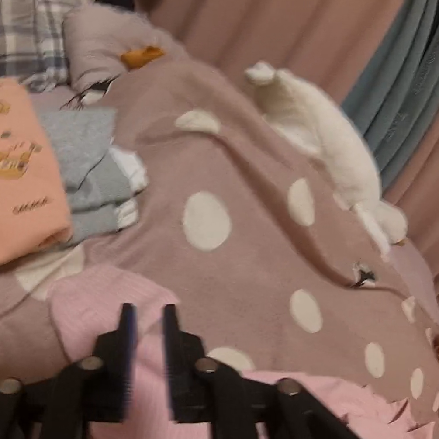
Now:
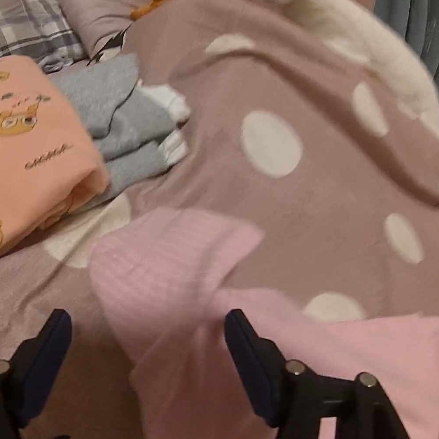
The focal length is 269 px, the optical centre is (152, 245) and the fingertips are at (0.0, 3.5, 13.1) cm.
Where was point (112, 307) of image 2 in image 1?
[67, 335]
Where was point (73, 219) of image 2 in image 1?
[38, 255]
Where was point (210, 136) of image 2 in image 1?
[158, 207]
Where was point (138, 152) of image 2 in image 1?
[99, 210]
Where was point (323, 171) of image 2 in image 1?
[244, 250]
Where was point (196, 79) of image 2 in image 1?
[160, 149]
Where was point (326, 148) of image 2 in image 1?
[252, 231]
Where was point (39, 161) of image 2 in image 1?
[24, 209]
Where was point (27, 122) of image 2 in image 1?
[19, 169]
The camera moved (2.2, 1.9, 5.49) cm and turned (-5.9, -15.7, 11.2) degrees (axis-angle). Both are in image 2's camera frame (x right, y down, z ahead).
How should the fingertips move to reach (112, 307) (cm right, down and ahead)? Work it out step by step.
In image 1: (67, 335)
Lens distortion: too large to triangulate
Depth by eye ≈ 14.2 cm
Right of the camera ≈ -2.2 cm
Down from the camera ≈ 3.4 cm
Offset = (right, down, depth) − fingertips = (-2.2, 3.4, 14.2) − (0.0, 3.5, 13.1) = (-2.2, -0.1, 1.1) cm
Between the fingers? maybe
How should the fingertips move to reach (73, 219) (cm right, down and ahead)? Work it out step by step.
In image 1: (38, 255)
Lens distortion: too large to triangulate
Depth by eye ≈ 17.9 cm
Right of the camera ≈ -5.5 cm
Down from the camera ≈ -1.8 cm
Offset = (right, down, depth) − fingertips = (-5.5, -1.8, 17.9) − (0.0, 3.5, 13.1) = (-5.5, -5.3, 4.8) cm
Between the fingers? no
